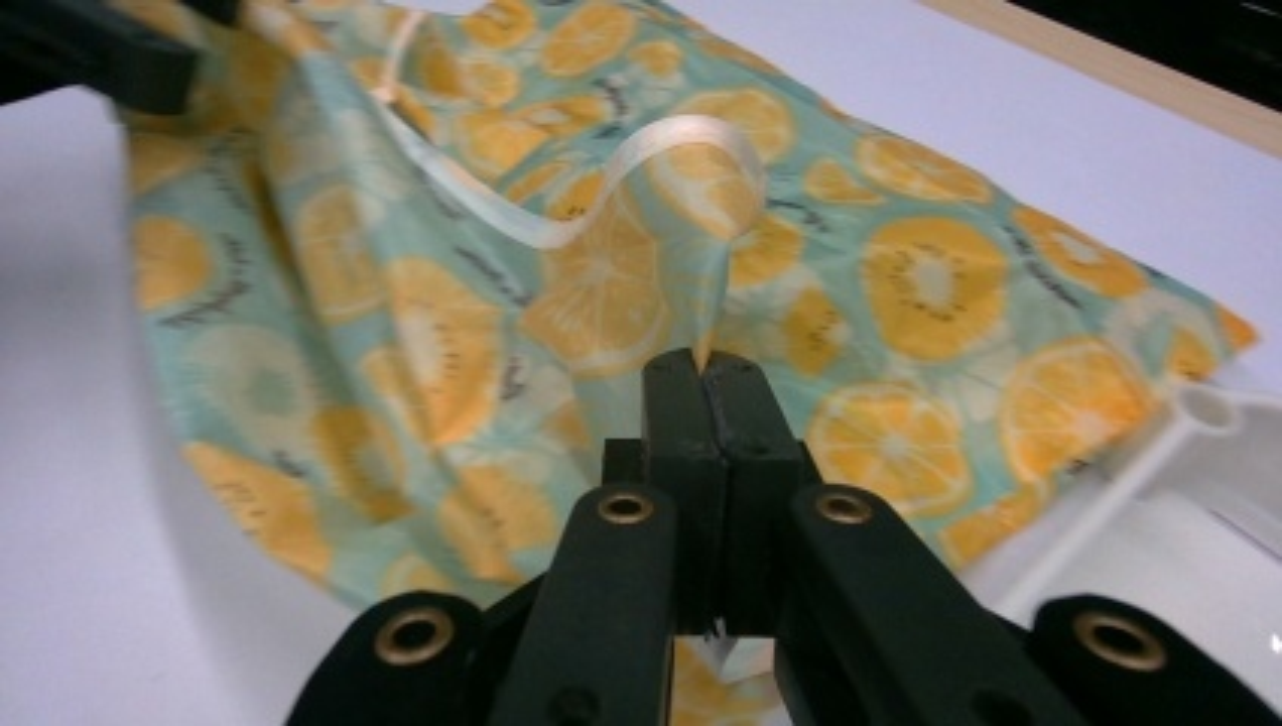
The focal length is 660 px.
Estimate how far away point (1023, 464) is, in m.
0.196
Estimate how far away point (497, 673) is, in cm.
6.2
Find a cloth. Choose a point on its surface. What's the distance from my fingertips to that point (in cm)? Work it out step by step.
Where the fingertips would meet: at (691, 400), depth ~ 11.2 cm
Cloth: at (430, 258), depth ~ 17.8 cm
Ahead = object depth - fingertip depth = 17.8 - 11.2 = 6.6 cm
Right of the fingertips ~ -6.5 cm
Down from the fingertips ~ -3.5 cm
Straight-line distance = sqrt(ahead**2 + right**2 + down**2) = sqrt(6.6**2 + (-6.5)**2 + (-3.5)**2) = 9.9 cm
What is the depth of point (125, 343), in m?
0.225
